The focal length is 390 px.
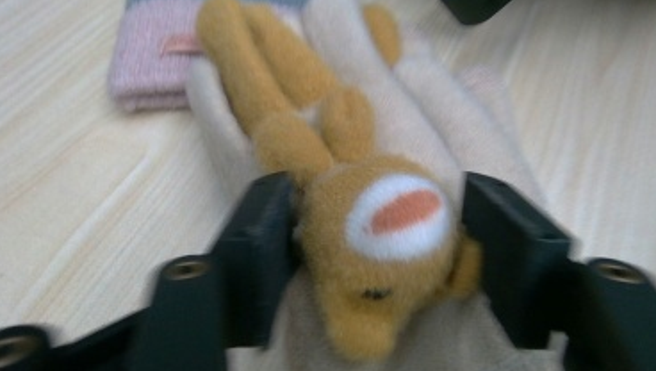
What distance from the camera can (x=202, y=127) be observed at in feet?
0.482

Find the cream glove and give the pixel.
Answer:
(423, 134)

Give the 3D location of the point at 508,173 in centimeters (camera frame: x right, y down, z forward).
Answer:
(5.5, -0.4, 11.6)

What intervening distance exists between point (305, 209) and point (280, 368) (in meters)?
0.051

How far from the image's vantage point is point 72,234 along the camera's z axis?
14.4 cm

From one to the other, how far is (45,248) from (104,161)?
0.038 meters

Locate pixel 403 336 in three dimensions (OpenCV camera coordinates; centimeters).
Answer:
(1.9, 3.8, 9.7)

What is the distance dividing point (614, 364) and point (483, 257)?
0.121 feet

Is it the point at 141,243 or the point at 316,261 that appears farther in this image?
the point at 141,243

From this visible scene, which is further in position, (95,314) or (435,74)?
(435,74)

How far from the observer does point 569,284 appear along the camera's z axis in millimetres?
68

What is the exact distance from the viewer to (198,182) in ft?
0.505

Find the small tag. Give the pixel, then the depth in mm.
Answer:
(180, 45), 164 mm

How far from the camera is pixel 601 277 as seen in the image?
62mm

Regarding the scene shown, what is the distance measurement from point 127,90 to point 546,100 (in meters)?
0.186

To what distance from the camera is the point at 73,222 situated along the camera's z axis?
5.74 inches

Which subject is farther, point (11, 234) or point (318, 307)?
point (11, 234)

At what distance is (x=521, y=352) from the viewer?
0.285 ft

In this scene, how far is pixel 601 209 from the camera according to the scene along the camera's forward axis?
151mm

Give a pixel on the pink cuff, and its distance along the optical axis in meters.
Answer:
(147,52), 0.165 meters
